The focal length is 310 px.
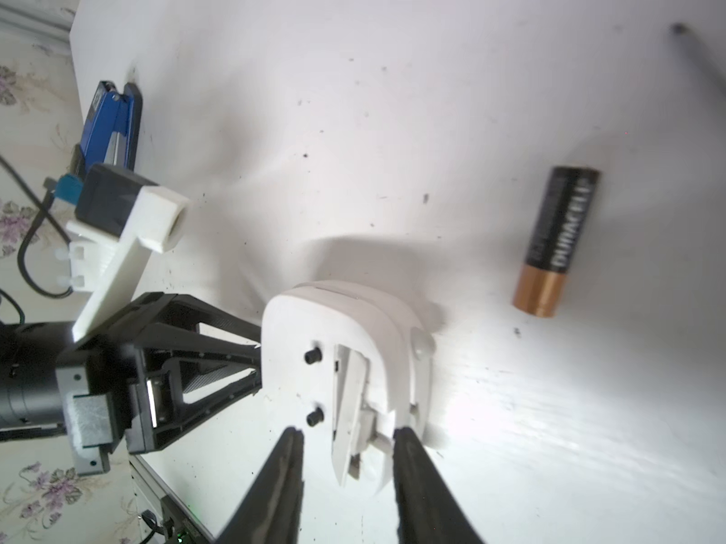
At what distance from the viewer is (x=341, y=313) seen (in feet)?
0.441

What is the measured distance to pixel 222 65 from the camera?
0.738ft

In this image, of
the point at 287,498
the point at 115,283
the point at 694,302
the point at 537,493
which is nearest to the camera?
the point at 287,498

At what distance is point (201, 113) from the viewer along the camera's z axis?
0.251 metres

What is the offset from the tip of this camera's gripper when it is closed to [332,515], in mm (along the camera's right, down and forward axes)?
(-16, 112, 123)

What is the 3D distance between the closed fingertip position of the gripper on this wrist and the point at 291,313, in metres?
0.073

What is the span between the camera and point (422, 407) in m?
0.148

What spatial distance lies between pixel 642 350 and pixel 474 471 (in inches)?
3.34

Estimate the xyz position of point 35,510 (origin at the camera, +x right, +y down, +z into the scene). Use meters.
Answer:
(-0.575, 0.389, 0.496)

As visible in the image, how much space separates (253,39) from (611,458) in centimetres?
27.9

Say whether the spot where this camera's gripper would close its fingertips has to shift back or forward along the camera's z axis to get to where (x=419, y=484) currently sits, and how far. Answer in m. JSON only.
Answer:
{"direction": "back", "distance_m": 0.023}

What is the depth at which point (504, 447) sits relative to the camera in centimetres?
13.8

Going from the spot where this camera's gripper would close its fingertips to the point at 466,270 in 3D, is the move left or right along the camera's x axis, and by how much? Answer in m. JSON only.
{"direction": "right", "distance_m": 0.051}

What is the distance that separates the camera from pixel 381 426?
13.6 centimetres

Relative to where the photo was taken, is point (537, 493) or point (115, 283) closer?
point (537, 493)

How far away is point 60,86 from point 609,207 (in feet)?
2.657

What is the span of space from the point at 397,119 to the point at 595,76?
0.074 meters

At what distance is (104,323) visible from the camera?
0.162 meters

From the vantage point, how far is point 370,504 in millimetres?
193

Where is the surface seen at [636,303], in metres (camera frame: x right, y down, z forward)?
(0.091, 0.010, 0.108)

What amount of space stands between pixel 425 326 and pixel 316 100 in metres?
0.132

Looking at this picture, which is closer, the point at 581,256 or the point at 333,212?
the point at 581,256

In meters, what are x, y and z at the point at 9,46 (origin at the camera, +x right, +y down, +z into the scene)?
(-0.594, -0.354, 0.468)

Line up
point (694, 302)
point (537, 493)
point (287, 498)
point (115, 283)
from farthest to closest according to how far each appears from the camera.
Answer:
point (115, 283), point (537, 493), point (694, 302), point (287, 498)

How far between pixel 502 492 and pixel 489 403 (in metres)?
0.038

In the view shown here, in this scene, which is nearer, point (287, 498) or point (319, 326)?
point (287, 498)

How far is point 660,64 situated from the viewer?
0.322 ft
